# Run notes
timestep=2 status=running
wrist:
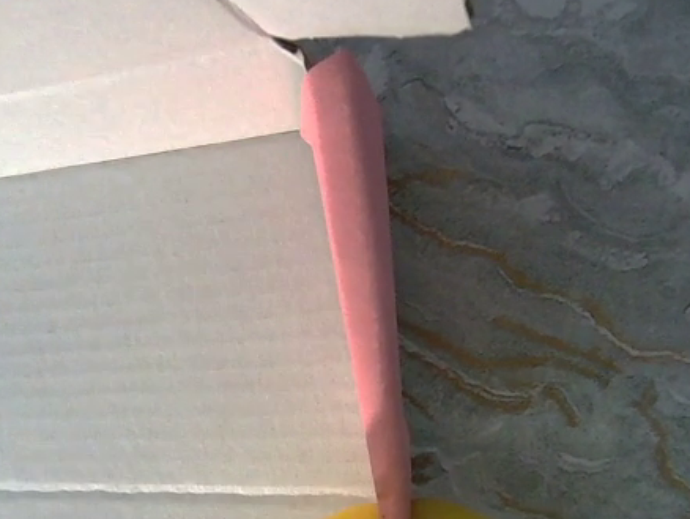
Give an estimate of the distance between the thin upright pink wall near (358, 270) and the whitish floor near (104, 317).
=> It comes to 2.3 in.
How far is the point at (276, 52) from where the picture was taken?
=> Close to 3.8 in.
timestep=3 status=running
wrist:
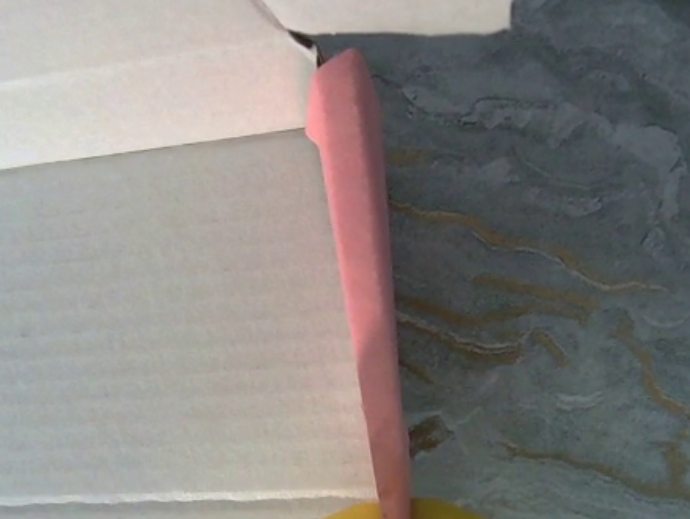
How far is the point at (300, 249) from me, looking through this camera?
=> 4.7 in or so.
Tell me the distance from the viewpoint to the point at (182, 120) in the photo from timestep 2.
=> That's 4.0 in.
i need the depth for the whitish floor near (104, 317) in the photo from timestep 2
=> Somewhere near 4.4 in.
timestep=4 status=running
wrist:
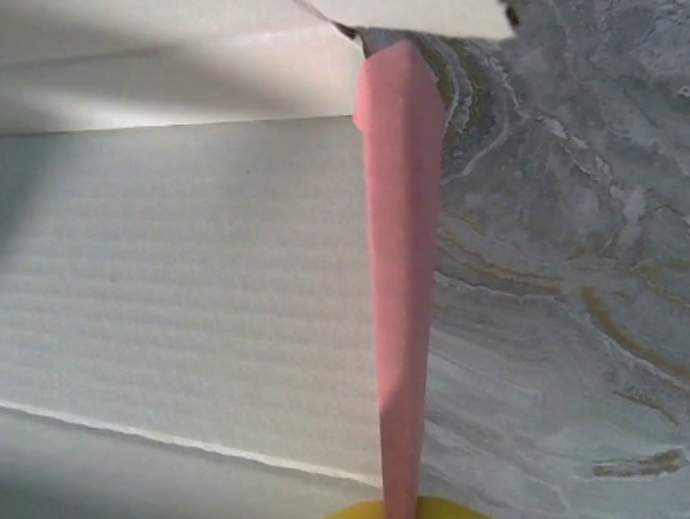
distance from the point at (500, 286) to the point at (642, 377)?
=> Roughly 1.8 in.
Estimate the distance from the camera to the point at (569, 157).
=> I'd say 6.9 in.
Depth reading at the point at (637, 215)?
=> Maybe 6.5 in.
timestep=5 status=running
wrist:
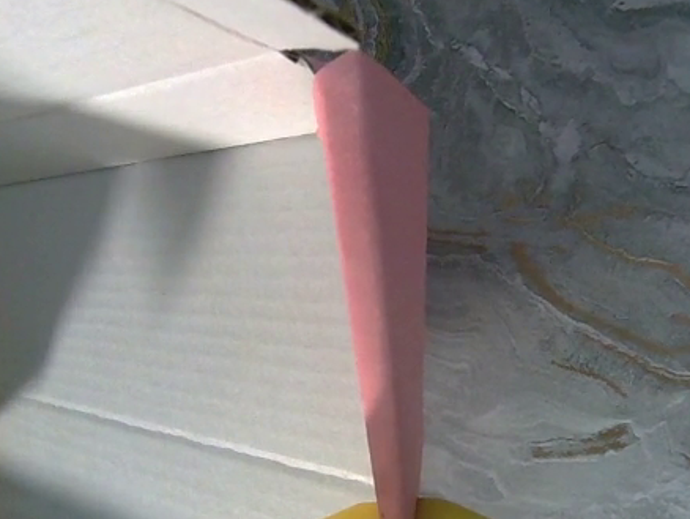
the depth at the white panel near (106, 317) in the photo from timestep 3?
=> I'd estimate 5.0 in.
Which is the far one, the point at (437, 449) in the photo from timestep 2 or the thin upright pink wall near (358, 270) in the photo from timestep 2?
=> That would be the point at (437, 449) in the photo from timestep 2.
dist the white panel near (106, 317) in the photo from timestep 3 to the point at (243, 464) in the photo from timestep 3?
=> My estimate is 1.6 in.
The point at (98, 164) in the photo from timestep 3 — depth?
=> 5.1 in from the camera.
